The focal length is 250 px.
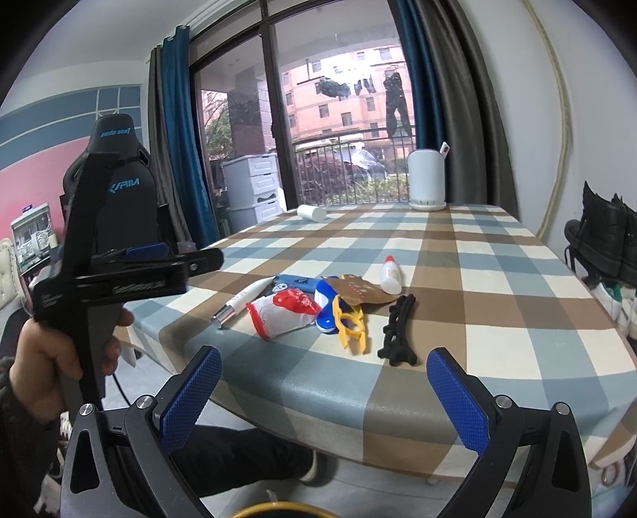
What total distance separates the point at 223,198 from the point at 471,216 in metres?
2.355

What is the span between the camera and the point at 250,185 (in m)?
2.074

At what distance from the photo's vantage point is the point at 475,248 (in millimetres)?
354

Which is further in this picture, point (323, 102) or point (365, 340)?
point (323, 102)

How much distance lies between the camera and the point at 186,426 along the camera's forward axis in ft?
0.228

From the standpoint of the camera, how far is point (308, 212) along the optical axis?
681 millimetres

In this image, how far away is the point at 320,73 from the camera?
1303 millimetres

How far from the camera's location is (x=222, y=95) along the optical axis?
1816mm

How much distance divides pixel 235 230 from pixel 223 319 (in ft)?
7.511

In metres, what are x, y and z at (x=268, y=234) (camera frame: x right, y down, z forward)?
(-0.151, -0.113, 0.628)

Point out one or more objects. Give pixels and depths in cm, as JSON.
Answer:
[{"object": "brown packet", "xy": [358, 288], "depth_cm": 25.2}, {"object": "white tube", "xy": [245, 297], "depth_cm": 27.4}, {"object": "small red-capped glue bottle", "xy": [390, 273], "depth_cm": 26.7}, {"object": "black comb-like strip", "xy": [398, 330], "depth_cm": 18.9}]

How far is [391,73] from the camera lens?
1.137m

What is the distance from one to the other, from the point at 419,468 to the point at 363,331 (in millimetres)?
131

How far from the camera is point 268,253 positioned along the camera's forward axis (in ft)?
1.524

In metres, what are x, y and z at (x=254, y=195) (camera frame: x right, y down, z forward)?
(-0.662, -0.749, 2.114)

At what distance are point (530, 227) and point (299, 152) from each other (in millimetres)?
1665

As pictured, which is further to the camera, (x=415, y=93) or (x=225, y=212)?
(x=225, y=212)
